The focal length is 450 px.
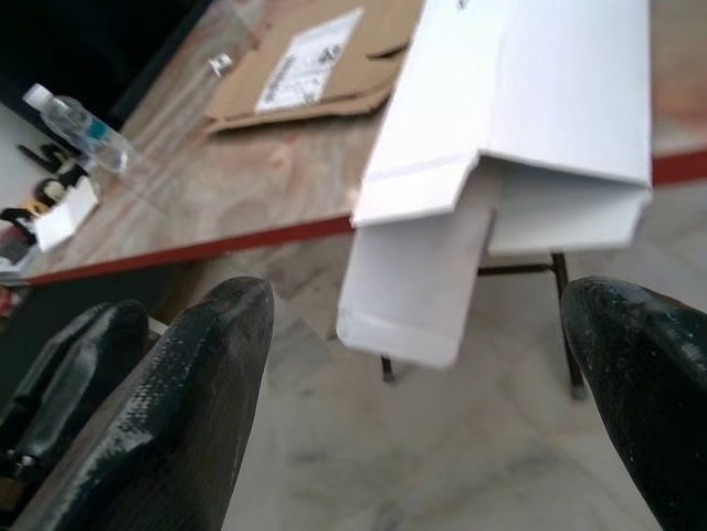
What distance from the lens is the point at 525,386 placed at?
2.808 ft

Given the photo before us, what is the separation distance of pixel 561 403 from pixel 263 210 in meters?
0.74

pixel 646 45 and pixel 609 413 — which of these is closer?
pixel 609 413

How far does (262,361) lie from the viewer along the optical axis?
9.4 cm

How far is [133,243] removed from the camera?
16.47 inches

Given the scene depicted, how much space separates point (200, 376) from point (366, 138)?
0.749 feet

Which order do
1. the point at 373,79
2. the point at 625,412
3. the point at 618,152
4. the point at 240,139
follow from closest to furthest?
1. the point at 625,412
2. the point at 618,152
3. the point at 373,79
4. the point at 240,139

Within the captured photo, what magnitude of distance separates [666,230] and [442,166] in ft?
2.91

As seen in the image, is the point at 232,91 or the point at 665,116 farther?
the point at 232,91

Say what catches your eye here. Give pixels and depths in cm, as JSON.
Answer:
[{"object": "white carton", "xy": [519, 145], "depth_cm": 15.2}]

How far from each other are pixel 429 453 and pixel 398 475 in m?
0.08

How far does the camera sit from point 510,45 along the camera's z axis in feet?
0.58

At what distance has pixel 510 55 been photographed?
17.4cm

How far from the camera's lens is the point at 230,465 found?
0.237 feet

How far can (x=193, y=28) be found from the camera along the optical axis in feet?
2.67

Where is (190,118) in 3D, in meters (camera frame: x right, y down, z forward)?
(-0.179, -0.162, 0.498)

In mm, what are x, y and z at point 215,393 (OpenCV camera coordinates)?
(-20, 19, 66)

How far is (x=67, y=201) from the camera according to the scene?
0.64m
